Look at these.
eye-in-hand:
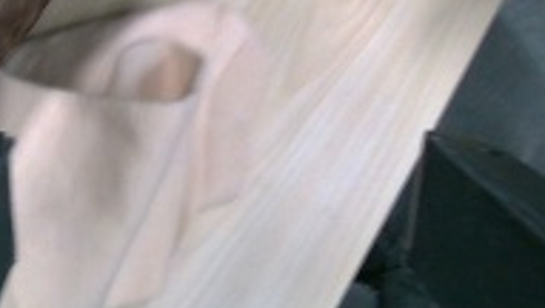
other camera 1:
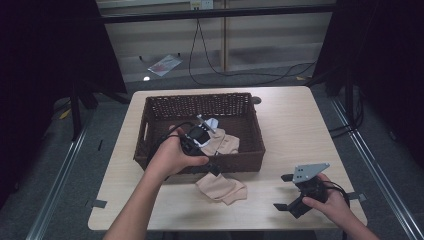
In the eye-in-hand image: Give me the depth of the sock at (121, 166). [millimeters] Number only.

215

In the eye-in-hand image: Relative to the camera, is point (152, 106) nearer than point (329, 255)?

yes

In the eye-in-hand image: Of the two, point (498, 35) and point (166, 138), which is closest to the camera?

point (166, 138)

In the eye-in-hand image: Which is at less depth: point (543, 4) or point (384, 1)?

point (384, 1)

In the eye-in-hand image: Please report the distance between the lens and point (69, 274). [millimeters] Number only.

211

